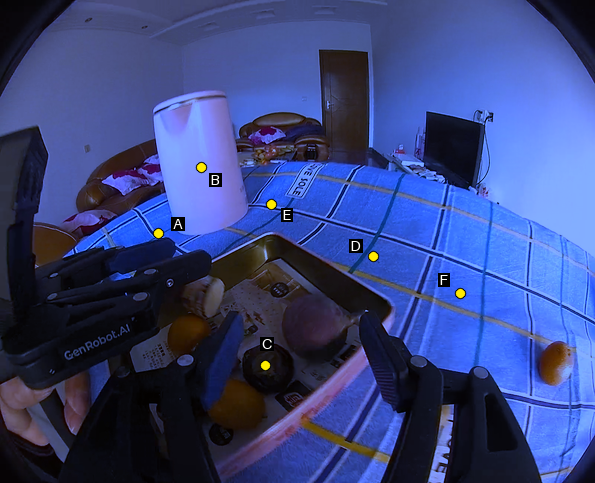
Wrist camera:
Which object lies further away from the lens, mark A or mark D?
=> mark A
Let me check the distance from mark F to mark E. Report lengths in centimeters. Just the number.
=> 31.5
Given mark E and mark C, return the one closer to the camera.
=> mark C
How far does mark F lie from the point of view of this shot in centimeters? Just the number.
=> 20.3
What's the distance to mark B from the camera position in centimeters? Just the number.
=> 28.4
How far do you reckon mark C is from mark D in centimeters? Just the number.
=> 18.2
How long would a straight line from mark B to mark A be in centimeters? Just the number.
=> 15.3
